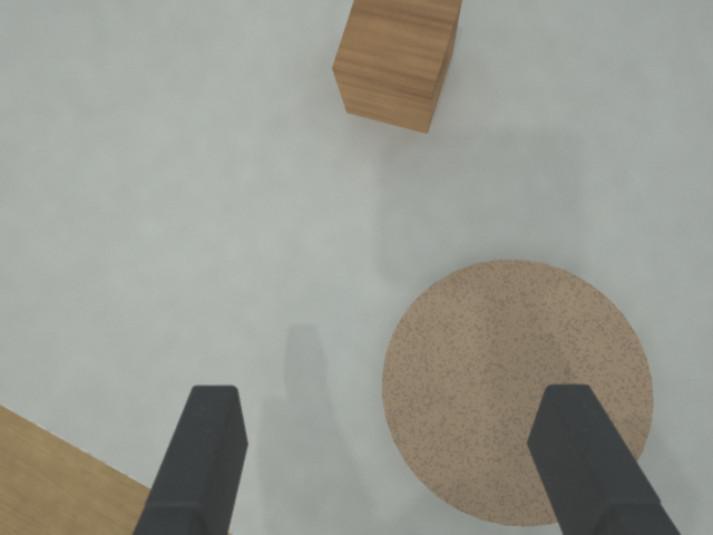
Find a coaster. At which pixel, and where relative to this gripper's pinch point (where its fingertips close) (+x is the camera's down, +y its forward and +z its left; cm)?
[497,378], offset (0.4, 5.2, -4.3)

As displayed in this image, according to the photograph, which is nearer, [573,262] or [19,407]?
[573,262]

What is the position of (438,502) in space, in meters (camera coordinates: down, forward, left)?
(0.087, 0.160, -0.030)

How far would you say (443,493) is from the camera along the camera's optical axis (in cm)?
15.6

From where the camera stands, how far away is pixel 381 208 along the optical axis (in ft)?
0.561

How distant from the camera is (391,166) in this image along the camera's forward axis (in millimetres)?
172

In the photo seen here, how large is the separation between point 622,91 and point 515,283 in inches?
3.30

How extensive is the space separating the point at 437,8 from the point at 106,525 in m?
1.022

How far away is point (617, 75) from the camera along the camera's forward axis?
164 mm

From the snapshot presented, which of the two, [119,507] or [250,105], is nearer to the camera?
[250,105]

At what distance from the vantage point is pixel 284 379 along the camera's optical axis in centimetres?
17.0

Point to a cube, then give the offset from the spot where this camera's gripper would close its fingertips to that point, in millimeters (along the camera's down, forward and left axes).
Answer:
[396, 59], offset (-103, 36, -5)

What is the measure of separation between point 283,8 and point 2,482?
108.6 cm

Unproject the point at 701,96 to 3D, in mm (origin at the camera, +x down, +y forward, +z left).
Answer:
(-63, 160, -128)

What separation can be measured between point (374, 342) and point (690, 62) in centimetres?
15.8

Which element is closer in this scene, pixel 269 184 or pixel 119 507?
pixel 269 184

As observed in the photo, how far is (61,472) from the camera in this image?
0.840m

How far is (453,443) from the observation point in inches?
6.17

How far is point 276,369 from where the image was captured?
0.560 ft
